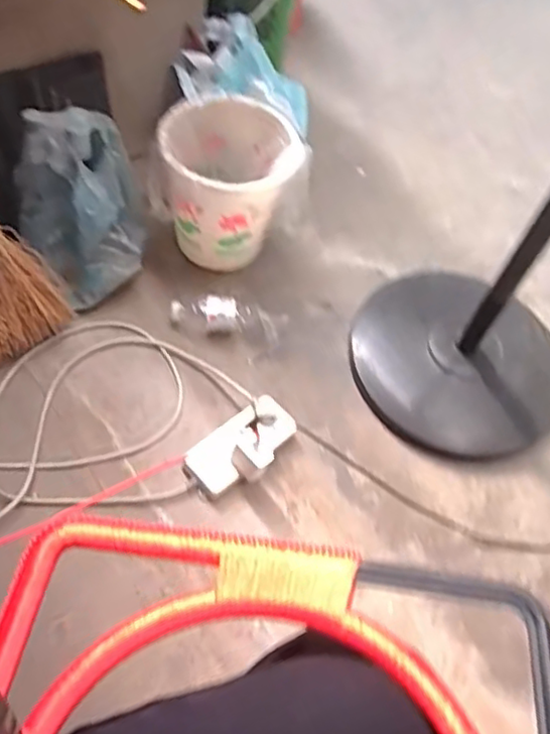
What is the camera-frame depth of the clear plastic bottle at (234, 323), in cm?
112.2
